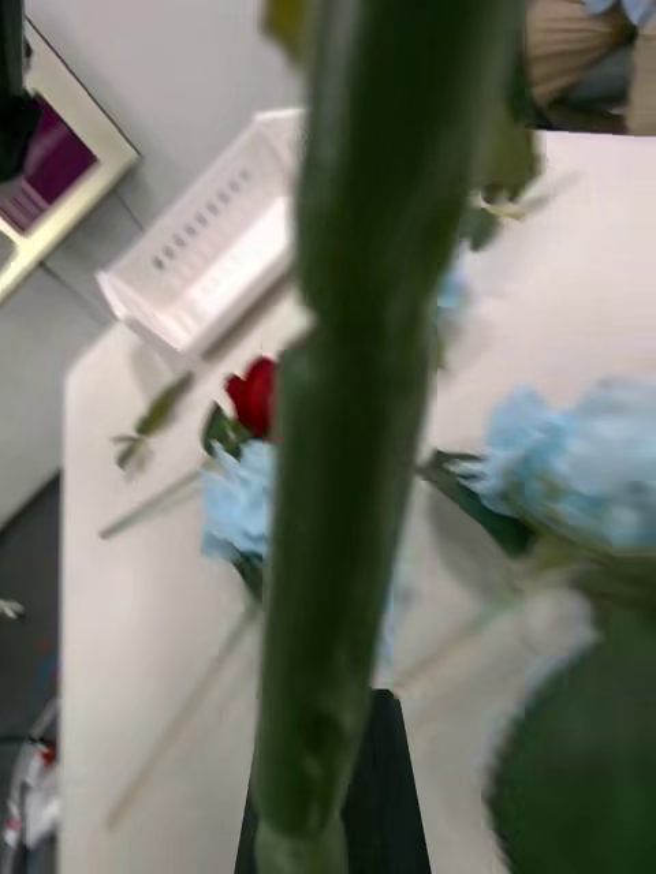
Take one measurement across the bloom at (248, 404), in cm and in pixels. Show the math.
Actual span ≈ 6.1 cm
Opposite edges: (247, 428), (251, 363)
Apparent span = √((251 − 247)² + (428 − 363)²) = 65 px
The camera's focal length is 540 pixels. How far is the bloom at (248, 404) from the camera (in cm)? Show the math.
Depth = focal length × actual span ÷ apparent span = 540 × 6.1 ÷ 65 = 50.7 cm
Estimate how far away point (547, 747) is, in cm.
17.5
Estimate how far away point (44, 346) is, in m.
2.304
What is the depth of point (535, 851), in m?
0.170
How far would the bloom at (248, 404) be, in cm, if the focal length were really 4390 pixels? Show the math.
Depth = focal length × actual span ÷ apparent span = 4390 × 6.1 ÷ 65 = 412.0 cm
